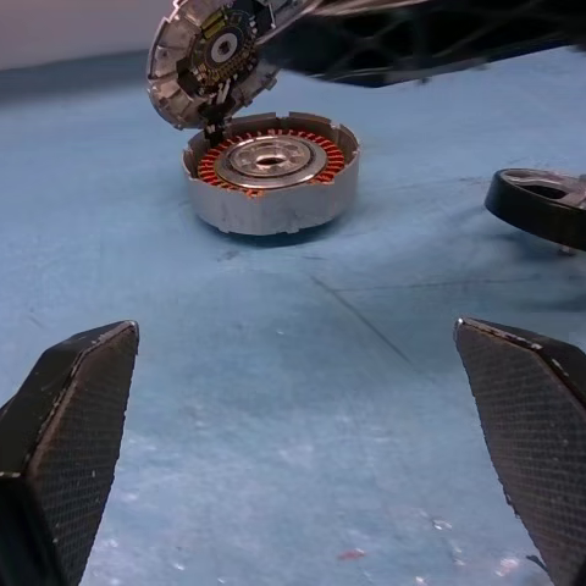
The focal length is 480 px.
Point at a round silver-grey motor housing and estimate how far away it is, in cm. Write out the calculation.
Pixel: (278, 176)
Edge pixels: (187, 177), (358, 170)
Size in the image = √((358 − 187)² + (177 − 170)²) = 171 px
True size ≈ 9.2 cm
Depth = focal length × true size ÷ size in the image = 480 × 9.2 ÷ 171 = 25.8 cm
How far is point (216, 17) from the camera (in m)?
0.234
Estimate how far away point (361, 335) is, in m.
0.199
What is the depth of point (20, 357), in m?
0.205
